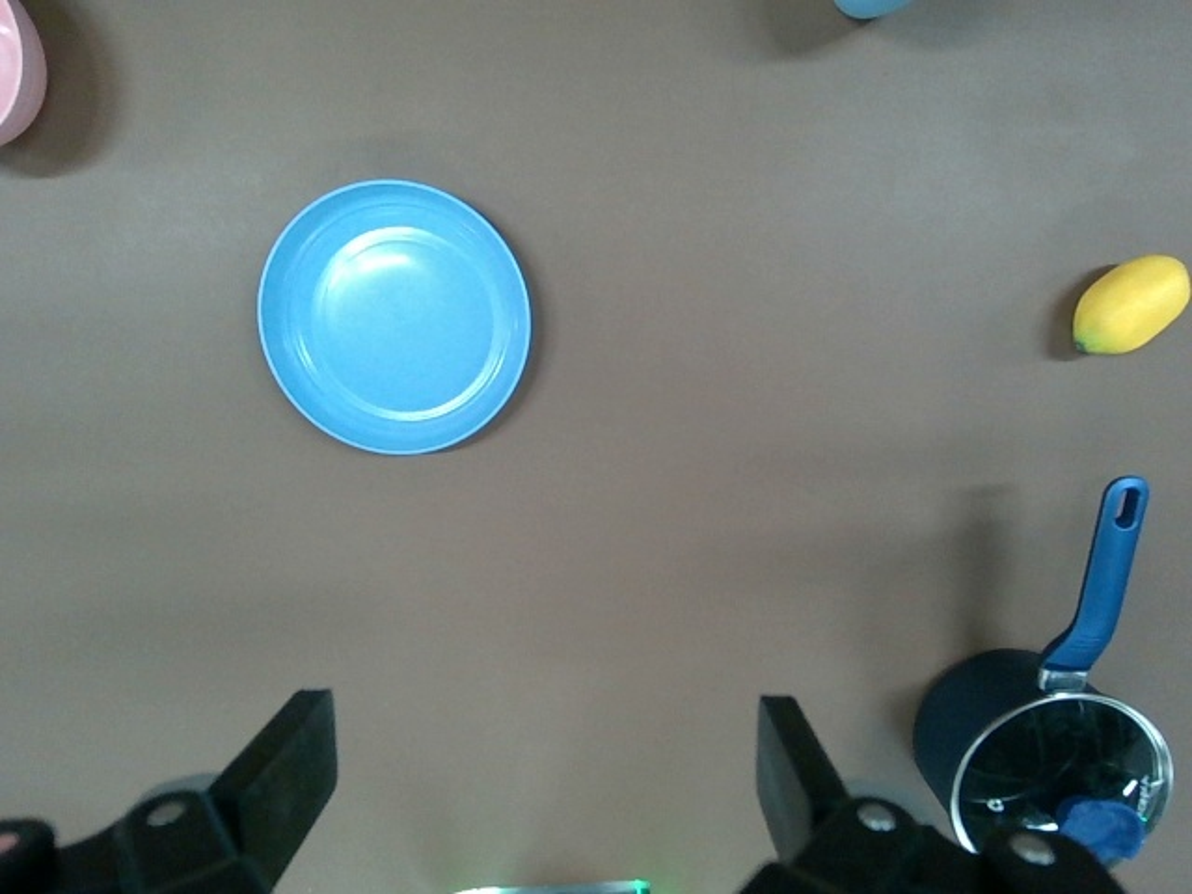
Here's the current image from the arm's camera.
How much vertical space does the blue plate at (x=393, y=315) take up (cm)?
1.5
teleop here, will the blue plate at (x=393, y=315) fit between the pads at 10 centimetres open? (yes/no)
no
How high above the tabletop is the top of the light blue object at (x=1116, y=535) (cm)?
9.4
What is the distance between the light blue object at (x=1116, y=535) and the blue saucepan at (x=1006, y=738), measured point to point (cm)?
19.9
